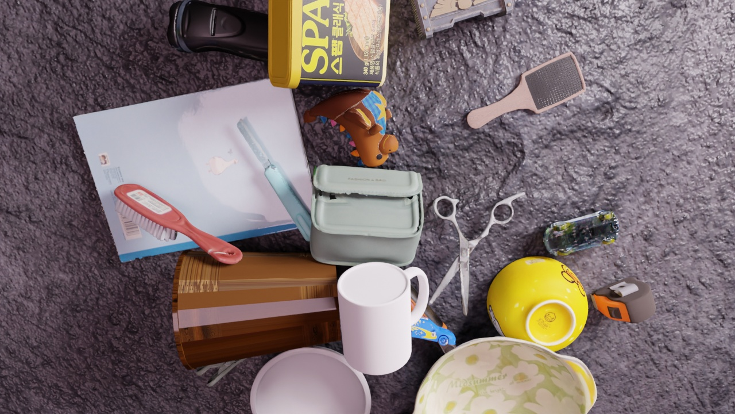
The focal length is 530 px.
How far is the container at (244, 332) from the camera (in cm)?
60.0
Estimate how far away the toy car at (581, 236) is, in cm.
62.3
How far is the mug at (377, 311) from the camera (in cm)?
56.0
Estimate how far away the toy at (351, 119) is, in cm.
59.3
